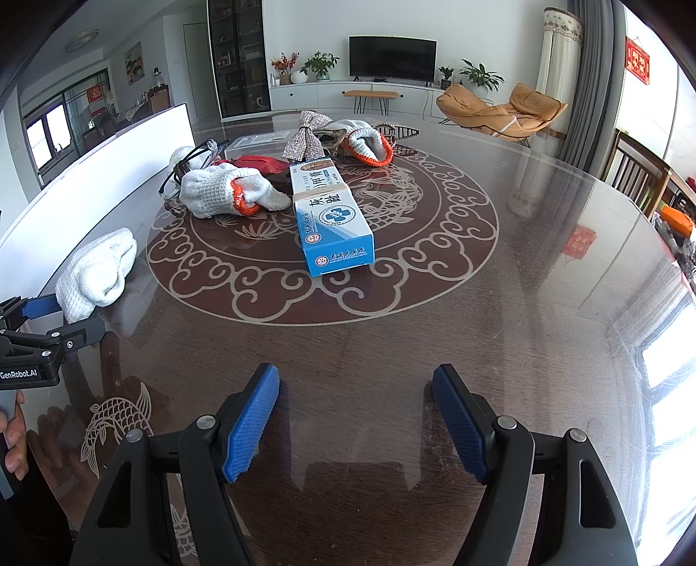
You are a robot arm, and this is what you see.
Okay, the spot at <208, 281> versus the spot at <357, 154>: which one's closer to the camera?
spot at <208, 281>
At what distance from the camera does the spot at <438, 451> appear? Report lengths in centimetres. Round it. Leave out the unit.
10
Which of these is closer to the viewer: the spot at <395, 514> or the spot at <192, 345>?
spot at <395, 514>
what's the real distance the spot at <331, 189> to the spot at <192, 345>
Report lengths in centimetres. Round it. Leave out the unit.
14
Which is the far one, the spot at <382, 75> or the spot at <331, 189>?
spot at <382, 75>
